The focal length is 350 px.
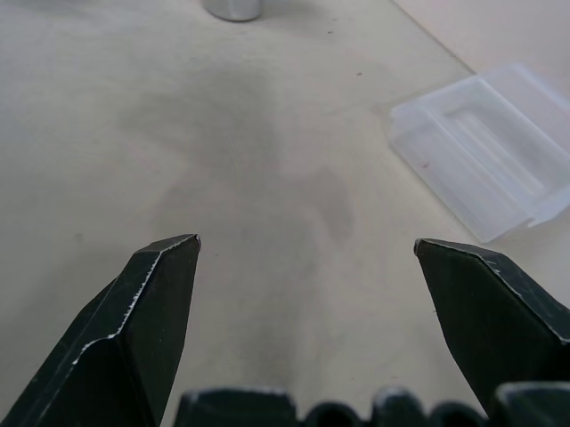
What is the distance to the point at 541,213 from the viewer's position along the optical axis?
21.1 cm

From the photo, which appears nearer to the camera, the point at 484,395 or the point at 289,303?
the point at 484,395

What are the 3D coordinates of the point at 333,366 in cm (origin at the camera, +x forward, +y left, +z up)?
(14.7, -2.2, -6.5)

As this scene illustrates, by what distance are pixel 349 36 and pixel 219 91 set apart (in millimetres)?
131

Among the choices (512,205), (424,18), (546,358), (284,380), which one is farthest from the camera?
(424,18)

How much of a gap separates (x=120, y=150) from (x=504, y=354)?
0.189m

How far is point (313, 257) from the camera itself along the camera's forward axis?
17.3cm

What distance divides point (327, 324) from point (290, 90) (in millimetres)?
156

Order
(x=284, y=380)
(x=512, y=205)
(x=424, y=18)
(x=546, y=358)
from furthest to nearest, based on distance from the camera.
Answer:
(x=424, y=18), (x=512, y=205), (x=284, y=380), (x=546, y=358)

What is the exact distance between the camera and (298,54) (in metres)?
0.259

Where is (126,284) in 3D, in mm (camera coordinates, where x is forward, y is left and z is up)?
(67, 29, -14)

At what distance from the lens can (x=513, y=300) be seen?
65 mm

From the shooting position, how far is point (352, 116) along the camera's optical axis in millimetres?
233

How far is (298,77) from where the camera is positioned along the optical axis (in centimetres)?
24.5

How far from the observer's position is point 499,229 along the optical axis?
198 mm

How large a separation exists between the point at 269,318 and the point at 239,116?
0.125 m

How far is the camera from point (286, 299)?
0.520 feet

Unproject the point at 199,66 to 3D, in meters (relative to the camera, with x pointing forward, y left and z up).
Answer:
(0.235, 0.054, 0.099)

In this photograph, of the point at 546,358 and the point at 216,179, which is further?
the point at 216,179

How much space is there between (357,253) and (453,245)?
9.1 centimetres

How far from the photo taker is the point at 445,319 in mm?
89

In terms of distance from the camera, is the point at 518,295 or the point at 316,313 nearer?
the point at 518,295

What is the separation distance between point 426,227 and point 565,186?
11.4cm
